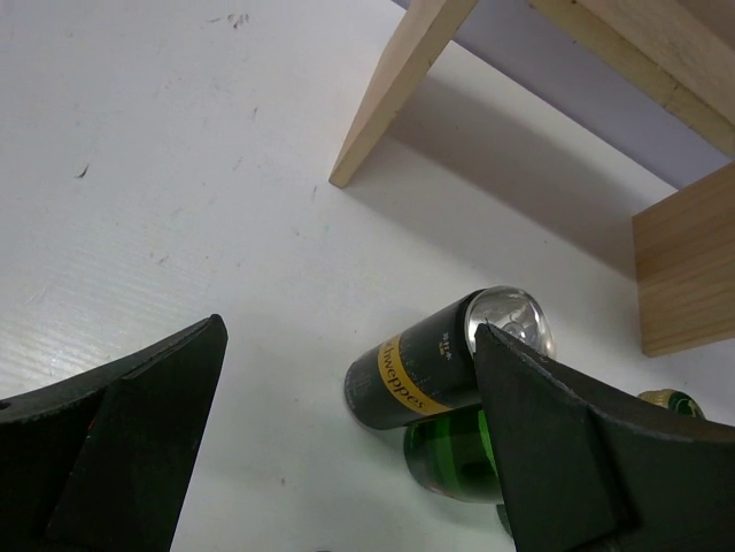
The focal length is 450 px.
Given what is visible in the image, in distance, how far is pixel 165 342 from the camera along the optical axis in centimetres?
12.0

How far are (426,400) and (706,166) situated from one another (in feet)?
2.072

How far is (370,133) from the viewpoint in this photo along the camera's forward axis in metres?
0.332

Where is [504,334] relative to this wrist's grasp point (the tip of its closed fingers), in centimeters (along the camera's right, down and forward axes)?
(4.6, -0.2, -1.9)

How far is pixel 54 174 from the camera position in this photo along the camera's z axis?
0.290m

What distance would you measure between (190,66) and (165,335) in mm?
229

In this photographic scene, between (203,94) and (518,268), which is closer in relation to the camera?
(203,94)

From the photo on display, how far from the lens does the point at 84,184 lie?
0.969 ft

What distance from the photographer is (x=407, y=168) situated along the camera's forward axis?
433 millimetres

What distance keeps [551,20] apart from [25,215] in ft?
1.065

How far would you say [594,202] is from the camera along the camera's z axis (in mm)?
555

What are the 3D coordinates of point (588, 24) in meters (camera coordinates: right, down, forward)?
(0.117, -0.133, 0.234)

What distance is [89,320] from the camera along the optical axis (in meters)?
0.267

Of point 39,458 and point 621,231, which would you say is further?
point 621,231

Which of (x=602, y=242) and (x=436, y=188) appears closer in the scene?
(x=436, y=188)

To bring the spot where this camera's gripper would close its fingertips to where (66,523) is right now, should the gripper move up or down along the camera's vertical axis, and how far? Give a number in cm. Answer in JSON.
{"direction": "down", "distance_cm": 2.3}

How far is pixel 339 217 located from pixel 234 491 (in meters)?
0.216

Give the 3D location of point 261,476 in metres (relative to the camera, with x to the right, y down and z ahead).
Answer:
(-0.064, 0.122, 0.275)

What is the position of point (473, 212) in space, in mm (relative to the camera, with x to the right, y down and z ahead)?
(109, -67, 452)

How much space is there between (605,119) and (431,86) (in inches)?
10.55

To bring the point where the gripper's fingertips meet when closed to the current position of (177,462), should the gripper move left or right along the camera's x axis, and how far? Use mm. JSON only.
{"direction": "left", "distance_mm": 42}

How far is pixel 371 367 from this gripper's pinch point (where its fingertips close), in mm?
137

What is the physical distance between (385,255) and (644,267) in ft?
1.148

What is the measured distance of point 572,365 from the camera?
432 mm

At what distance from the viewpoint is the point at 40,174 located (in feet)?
0.938

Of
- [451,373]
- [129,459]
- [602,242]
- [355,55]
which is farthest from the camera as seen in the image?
[602,242]

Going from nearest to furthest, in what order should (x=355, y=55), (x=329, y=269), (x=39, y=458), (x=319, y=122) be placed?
(x=39, y=458) → (x=329, y=269) → (x=319, y=122) → (x=355, y=55)
